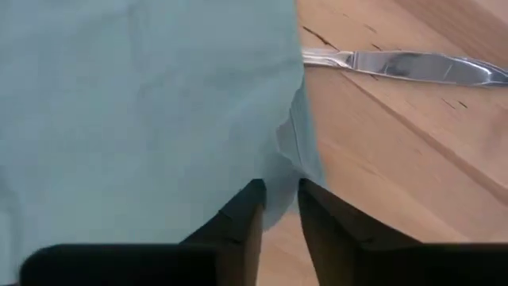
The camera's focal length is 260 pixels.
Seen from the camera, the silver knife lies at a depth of 18.2cm.
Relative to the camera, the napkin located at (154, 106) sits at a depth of 19.1cm.
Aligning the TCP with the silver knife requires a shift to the right.
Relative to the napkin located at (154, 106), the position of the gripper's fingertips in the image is lower.
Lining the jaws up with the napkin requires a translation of 8.6cm left and 1.6cm up.
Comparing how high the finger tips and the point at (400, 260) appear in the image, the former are higher.
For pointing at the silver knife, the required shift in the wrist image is up.
